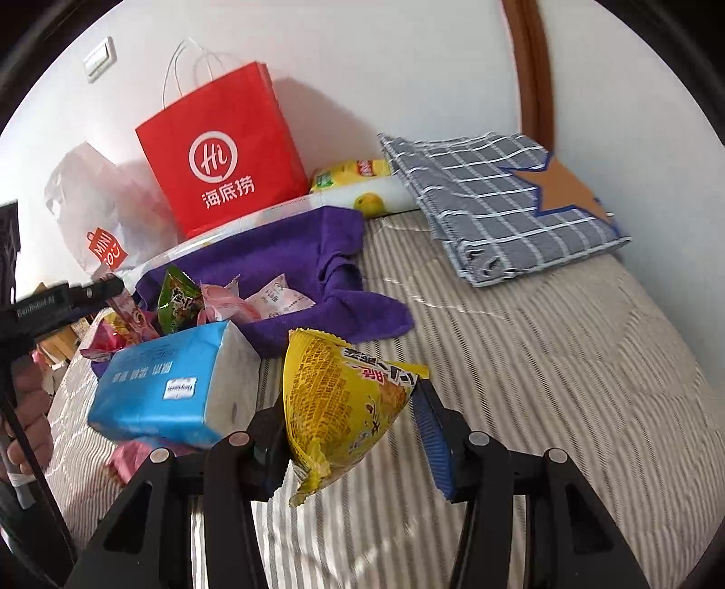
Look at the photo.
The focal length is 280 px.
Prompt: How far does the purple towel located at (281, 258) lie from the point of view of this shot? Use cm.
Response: 33.9 cm.

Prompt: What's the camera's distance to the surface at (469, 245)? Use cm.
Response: 23.1 cm.

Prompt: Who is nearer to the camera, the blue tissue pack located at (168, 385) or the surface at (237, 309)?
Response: The blue tissue pack located at (168, 385).

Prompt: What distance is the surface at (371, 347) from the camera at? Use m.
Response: 0.218 m.

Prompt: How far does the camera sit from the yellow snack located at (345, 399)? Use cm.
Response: 9.1 cm.

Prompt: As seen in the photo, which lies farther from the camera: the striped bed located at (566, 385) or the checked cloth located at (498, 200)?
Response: The checked cloth.

